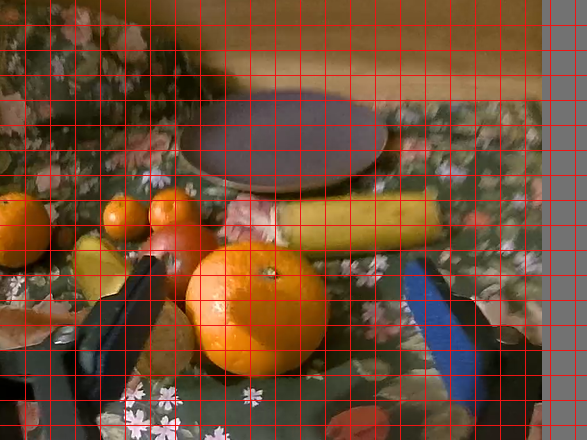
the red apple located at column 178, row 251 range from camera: 18.5 cm
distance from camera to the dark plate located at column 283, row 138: 34.1 cm
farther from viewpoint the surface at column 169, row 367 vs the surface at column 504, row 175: the surface at column 504, row 175
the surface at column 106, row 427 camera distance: 14.1 cm
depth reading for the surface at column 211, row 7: 37.0 cm
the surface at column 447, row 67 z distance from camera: 35.9 cm
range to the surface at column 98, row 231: 26.1 cm
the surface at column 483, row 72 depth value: 35.0 cm
